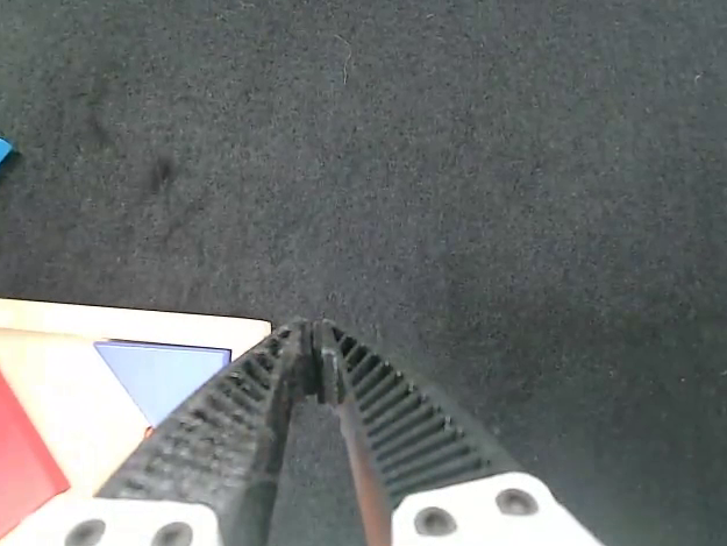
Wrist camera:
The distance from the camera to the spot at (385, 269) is 18.0 cm.
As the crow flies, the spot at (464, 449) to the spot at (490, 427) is 8.4 cm.
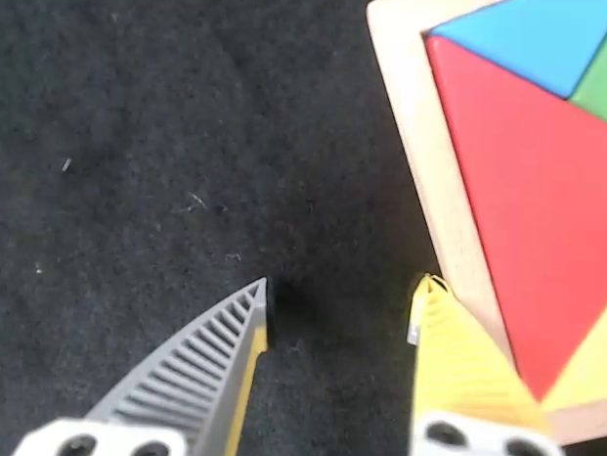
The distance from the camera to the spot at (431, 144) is 10.8 cm.
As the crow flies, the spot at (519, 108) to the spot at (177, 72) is 8.5 cm.
